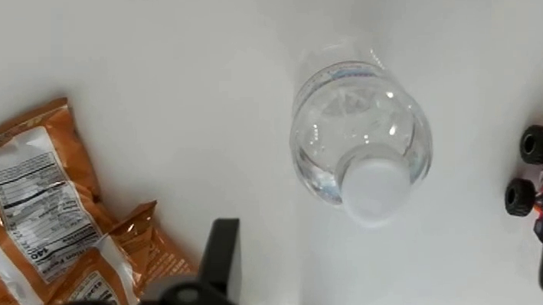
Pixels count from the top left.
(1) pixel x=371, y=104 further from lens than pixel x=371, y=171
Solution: yes
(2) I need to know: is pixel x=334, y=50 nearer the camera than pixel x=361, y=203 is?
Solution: no
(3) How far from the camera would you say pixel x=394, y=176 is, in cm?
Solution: 20.4 cm
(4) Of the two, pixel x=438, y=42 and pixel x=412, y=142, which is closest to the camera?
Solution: pixel x=412, y=142
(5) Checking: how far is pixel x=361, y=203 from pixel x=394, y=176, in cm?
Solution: 1.6 cm
